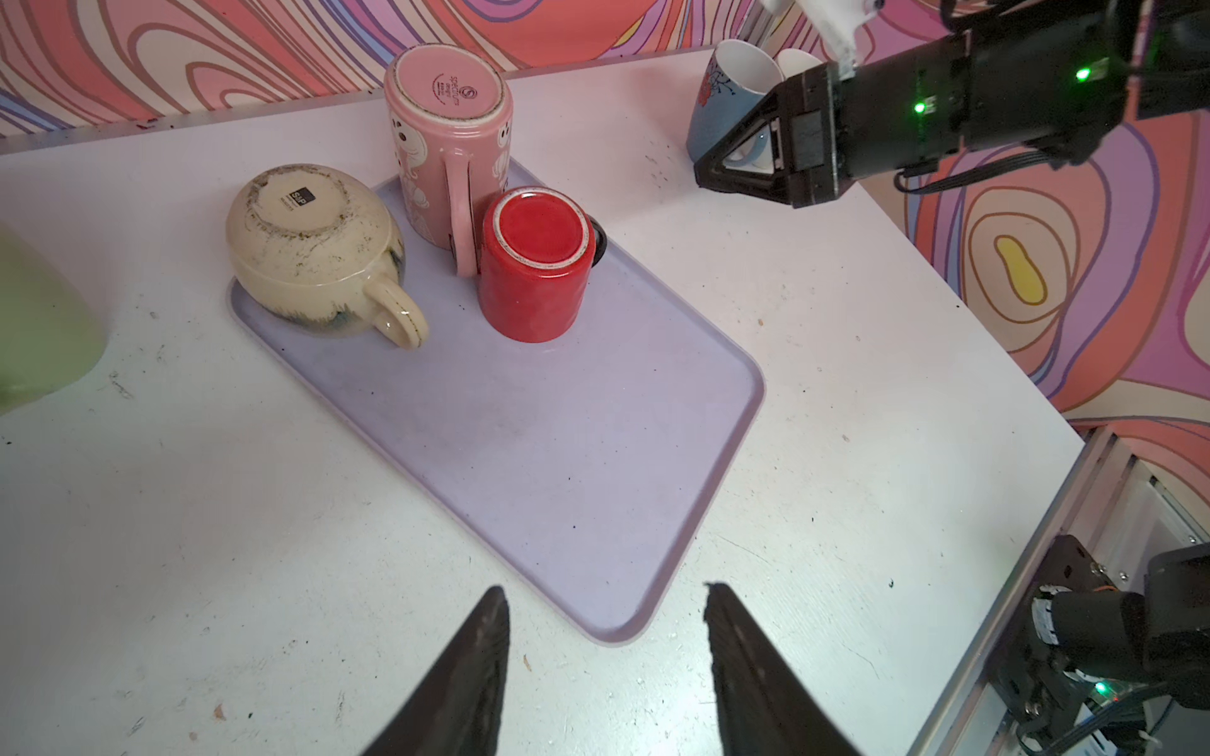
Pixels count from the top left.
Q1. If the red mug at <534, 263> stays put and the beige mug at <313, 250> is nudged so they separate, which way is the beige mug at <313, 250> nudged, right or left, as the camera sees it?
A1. left

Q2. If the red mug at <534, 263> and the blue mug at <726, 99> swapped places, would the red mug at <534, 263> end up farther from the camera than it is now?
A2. yes

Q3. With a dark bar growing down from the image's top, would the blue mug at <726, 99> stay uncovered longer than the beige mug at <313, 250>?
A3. no

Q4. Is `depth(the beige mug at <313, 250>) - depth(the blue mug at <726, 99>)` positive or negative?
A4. negative

